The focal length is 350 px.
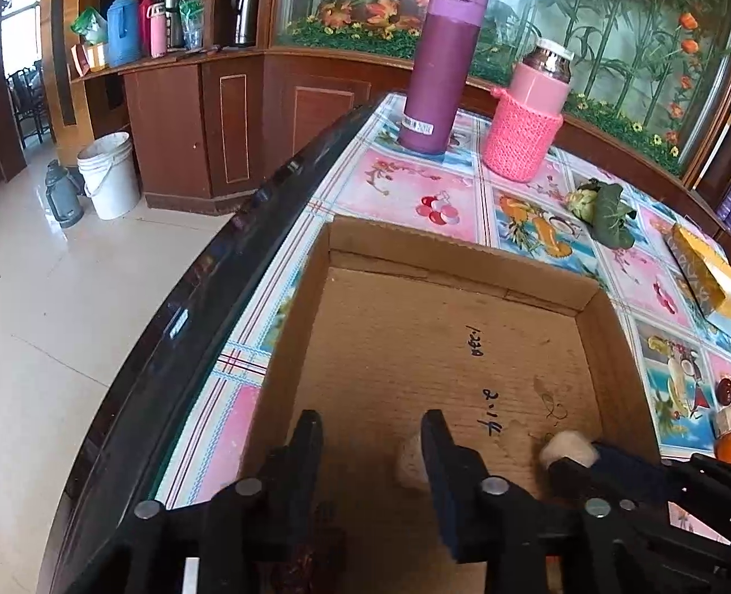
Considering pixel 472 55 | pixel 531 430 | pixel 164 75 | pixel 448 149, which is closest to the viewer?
pixel 531 430

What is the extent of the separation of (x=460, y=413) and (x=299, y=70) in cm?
130.4

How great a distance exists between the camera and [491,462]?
6.02 inches

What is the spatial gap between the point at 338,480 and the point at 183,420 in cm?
8.3

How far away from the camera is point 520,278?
0.223 m

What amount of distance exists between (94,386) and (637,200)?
146.0 cm

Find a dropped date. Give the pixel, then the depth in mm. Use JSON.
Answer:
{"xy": [309, 576], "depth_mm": 96}

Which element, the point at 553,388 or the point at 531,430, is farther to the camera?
the point at 553,388

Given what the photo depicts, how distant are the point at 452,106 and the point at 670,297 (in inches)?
13.64

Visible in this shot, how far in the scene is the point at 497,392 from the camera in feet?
0.596

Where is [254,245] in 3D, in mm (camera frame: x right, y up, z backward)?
(-79, 38, -240)

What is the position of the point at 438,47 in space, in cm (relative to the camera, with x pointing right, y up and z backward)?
(7.6, 27.2, -29.9)

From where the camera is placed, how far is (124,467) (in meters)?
0.125

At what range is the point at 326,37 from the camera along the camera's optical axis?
1006mm

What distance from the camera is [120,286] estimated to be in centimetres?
111.5

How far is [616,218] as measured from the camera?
329mm

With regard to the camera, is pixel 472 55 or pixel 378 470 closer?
pixel 378 470

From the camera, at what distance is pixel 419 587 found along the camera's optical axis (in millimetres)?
109
